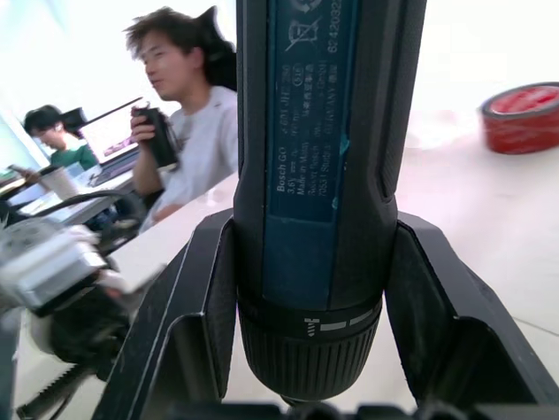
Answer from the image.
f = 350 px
So how far away from us is the spot at pixel (324, 199) in this picture in metres? Just the number.
0.068
Depth to the spot at pixel (313, 184), please. In metres, please. Just the number.
0.068
Out of the spot at pixel (363, 260) and the spot at pixel (92, 360), which is closer in?
spot at pixel (363, 260)
Any idea how far the spot at pixel (254, 212) is from the spot at pixel (292, 66) in metres? Just the number.
0.030
What is the distance between the camera and the spot at pixel (292, 66) in metres? Just the number.
0.062
